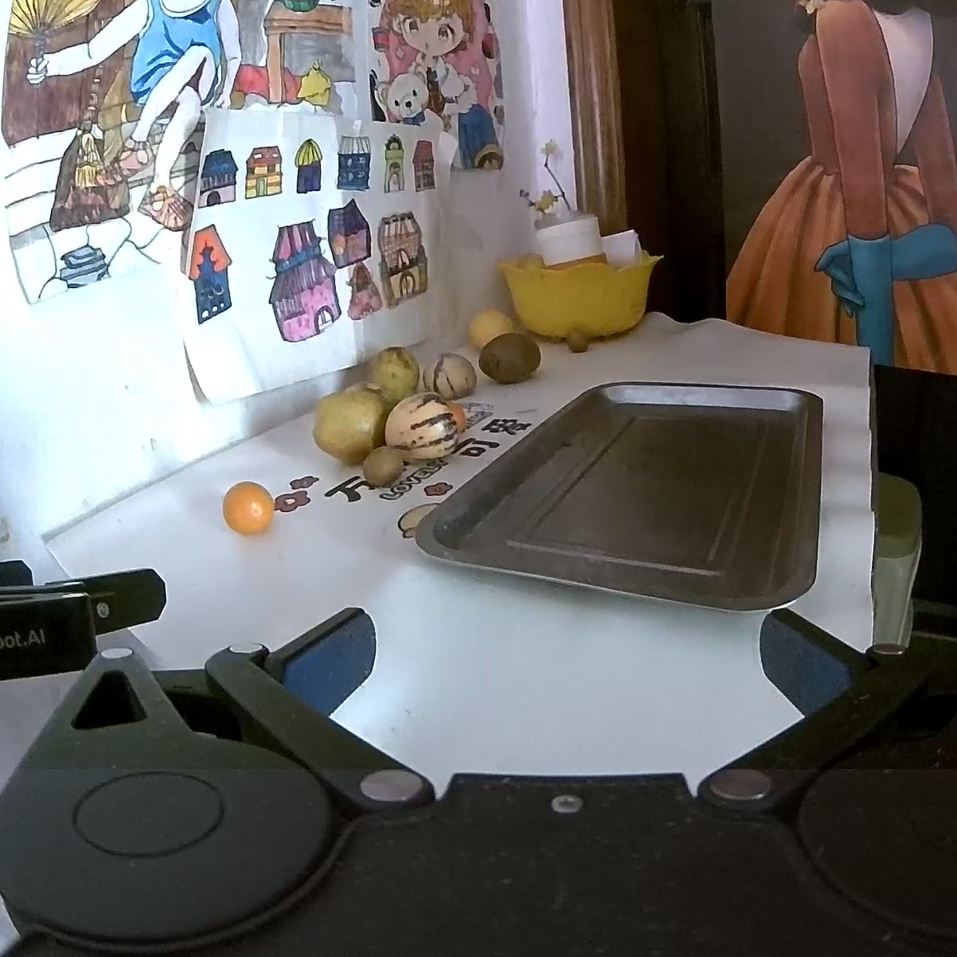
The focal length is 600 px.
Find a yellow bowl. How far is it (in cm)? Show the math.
Position in the image: (593, 297)
Endpoints: (512, 299), (647, 295)
Span in pixels = √((647 − 512)² + (299 − 295)²) = 135 px
Physical span ≈ 16.9 cm
Depth = focal length × physical span / span in pixels = 600 × 16.9 / 135 = 75.1 cm
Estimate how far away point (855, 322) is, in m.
0.894
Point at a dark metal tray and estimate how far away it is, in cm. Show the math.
Position in the image: (686, 494)
Endpoints: (462, 486), (820, 503)
Span in pixels = √((820 − 462)² + (503 − 486)²) = 358 px
Physical span ≈ 20.9 cm
Depth = focal length × physical span / span in pixels = 600 × 20.9 / 358 = 35.0 cm
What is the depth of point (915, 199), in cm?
76.0
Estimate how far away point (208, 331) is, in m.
0.426
